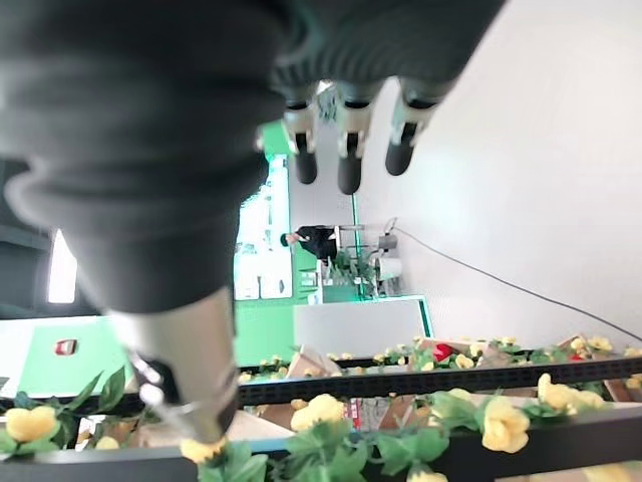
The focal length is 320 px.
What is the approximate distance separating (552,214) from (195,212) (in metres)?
1.499

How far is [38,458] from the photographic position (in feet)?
0.762

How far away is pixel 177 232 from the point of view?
65 millimetres

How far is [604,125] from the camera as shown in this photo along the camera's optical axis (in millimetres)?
971

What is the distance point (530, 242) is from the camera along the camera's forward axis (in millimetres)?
1325

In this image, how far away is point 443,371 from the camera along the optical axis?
2.053 ft

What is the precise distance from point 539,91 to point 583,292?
2.695 ft

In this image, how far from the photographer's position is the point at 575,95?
1091 millimetres

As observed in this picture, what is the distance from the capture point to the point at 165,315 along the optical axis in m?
0.077

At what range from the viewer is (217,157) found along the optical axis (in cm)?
6.0

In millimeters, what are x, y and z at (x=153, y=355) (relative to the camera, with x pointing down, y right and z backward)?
(27, -41, -84)

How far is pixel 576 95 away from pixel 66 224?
152.5cm

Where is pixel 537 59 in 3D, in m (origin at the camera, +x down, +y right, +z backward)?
(-0.804, 0.953, -1.287)

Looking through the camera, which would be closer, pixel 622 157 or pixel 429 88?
pixel 429 88

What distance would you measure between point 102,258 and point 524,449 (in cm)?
31.5

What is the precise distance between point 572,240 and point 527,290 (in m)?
0.319

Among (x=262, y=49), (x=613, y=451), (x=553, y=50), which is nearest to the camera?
(x=262, y=49)

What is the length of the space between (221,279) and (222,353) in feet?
0.090

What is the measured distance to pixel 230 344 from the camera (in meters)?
0.096

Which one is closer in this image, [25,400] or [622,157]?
[25,400]

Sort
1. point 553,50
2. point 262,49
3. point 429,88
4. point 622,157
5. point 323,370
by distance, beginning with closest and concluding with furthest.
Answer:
point 262,49
point 429,88
point 323,370
point 622,157
point 553,50

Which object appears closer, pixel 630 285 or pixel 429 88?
pixel 429 88

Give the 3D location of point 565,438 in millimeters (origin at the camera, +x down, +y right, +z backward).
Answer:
(146, 207, -248)
